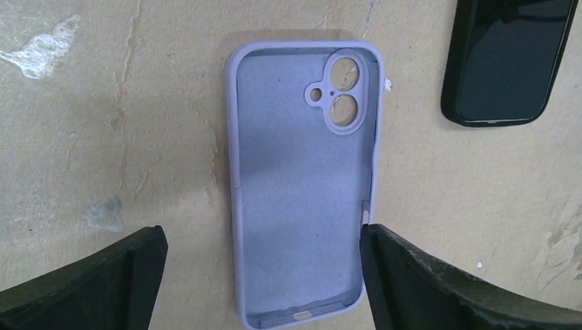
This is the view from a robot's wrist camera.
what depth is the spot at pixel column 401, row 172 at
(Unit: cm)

22.0

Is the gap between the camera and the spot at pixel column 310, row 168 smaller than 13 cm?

No

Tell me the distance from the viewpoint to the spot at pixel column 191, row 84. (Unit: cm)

16.1

